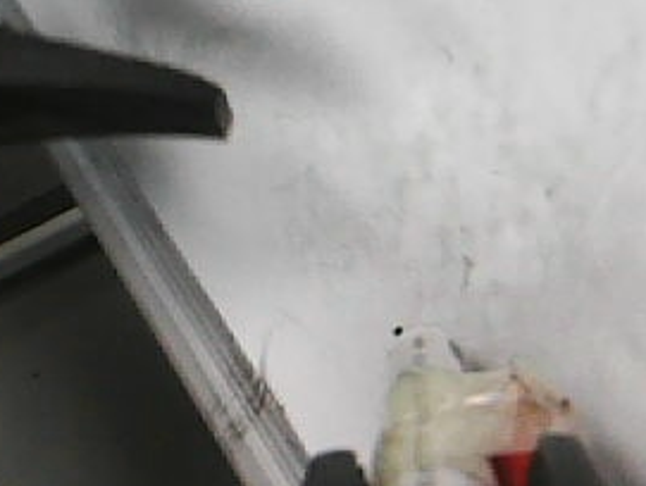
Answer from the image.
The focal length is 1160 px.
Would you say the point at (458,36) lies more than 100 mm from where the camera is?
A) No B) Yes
B)
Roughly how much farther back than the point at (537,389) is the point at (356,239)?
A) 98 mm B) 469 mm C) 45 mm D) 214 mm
C)
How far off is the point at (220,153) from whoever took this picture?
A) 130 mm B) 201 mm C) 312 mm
C)
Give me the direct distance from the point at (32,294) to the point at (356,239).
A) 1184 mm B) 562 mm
A)
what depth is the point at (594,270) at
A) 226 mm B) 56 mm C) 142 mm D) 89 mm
A)
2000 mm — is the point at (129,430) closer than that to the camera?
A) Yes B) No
A)
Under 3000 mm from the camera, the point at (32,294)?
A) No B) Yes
B)
